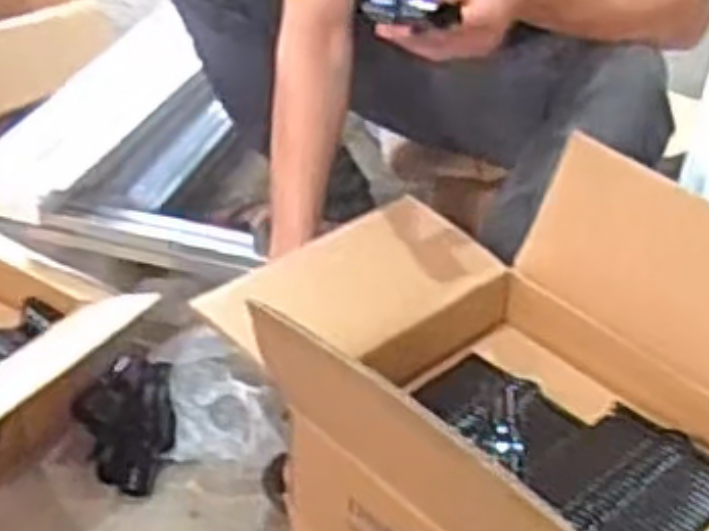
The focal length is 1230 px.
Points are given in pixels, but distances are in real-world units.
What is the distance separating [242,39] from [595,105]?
0.456 m

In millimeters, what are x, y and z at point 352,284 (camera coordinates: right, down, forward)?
(-2, 18, 1079)

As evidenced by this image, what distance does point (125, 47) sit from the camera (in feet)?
5.709

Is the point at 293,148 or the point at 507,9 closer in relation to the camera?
the point at 507,9

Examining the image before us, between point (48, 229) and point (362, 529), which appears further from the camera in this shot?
point (48, 229)

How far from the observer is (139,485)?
1.245 metres

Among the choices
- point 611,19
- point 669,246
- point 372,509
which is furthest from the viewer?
point 611,19

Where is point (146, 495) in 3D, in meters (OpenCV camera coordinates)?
(-0.215, 0.237, 1.255)

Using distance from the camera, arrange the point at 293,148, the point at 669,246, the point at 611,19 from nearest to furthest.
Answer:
the point at 669,246, the point at 611,19, the point at 293,148

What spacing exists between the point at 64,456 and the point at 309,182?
390 millimetres

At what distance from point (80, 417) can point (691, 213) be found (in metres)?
0.665

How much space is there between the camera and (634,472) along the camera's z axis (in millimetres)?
969

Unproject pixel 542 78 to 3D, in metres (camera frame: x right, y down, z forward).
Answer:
(0.193, -0.190, 1.291)

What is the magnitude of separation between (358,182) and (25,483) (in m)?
0.596

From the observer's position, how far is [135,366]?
1397 millimetres

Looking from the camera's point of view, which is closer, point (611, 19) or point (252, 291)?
point (252, 291)

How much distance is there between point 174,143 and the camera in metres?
1.580

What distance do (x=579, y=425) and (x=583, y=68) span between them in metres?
0.365

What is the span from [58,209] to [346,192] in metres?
0.390

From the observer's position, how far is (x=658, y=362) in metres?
1.049

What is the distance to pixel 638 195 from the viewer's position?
3.446 feet

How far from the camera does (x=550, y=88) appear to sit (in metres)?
1.279

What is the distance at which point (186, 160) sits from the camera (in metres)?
1.609
